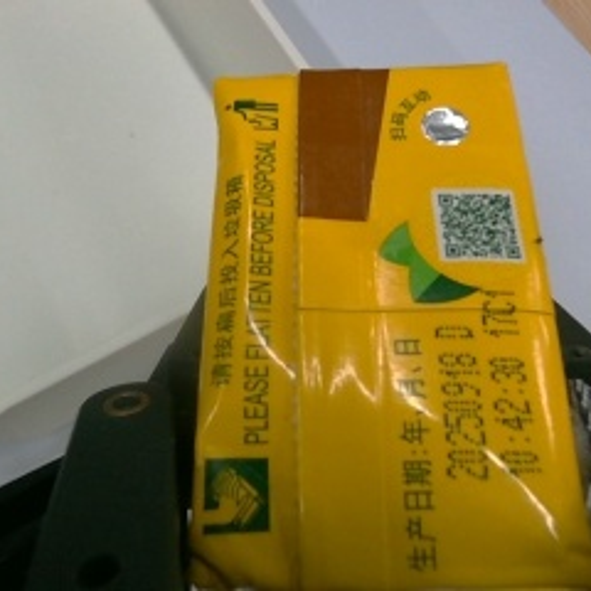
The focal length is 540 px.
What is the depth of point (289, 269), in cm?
7.7
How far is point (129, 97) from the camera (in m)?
0.292
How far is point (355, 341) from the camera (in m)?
0.072
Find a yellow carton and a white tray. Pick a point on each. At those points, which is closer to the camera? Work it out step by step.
Yellow carton: pixel (390, 471), depth ~ 6.6 cm
White tray: pixel (16, 116), depth ~ 28.3 cm
Compare the depths: 6.6 < 28.3
Closer: yellow carton
